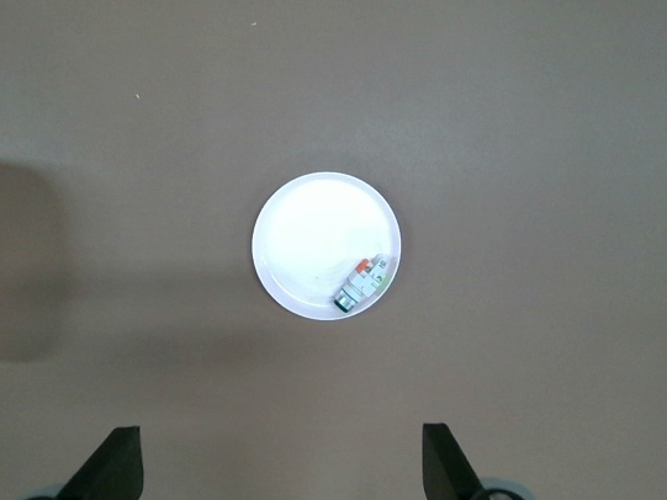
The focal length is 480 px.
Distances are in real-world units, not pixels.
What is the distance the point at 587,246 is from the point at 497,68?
255 mm

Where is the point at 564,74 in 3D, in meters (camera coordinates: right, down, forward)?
(0.285, -0.218, 0.604)

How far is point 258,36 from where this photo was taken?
58.0 centimetres

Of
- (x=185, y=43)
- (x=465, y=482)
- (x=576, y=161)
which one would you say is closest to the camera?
(x=465, y=482)

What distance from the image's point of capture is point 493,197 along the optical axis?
615 millimetres

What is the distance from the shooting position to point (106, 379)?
612 millimetres

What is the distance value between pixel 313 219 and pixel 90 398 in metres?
0.380

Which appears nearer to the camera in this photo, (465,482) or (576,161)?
(465,482)

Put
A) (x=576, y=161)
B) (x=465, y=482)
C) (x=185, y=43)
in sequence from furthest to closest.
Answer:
(x=576, y=161), (x=185, y=43), (x=465, y=482)

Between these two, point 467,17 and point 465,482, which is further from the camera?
point 467,17

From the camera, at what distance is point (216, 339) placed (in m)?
0.615

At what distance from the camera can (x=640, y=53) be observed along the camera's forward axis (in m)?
0.606

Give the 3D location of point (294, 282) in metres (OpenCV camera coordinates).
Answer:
(-0.051, 0.042, 0.609)

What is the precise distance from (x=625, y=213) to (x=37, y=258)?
0.757m

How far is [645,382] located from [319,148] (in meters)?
0.534

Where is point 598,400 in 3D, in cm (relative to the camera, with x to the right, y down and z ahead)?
(35.7, 20.4, 64.9)

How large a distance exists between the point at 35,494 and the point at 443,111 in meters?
0.744

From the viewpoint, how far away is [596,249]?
2.061 ft

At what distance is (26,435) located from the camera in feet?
2.013

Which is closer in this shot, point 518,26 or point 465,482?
point 465,482

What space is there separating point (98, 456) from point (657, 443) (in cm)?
76.5

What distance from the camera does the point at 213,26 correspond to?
0.577m

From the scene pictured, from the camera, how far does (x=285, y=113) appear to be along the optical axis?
1.940 ft
